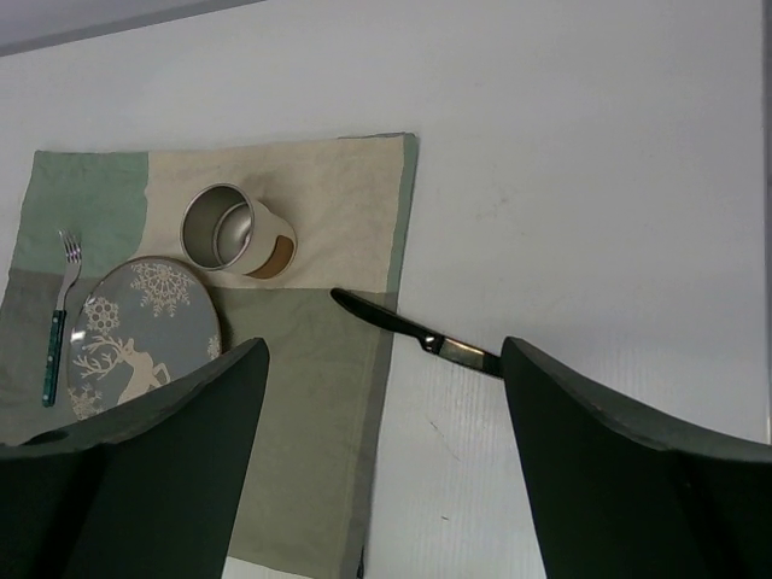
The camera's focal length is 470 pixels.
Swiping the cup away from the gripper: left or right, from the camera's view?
left
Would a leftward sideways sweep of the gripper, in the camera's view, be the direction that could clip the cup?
yes
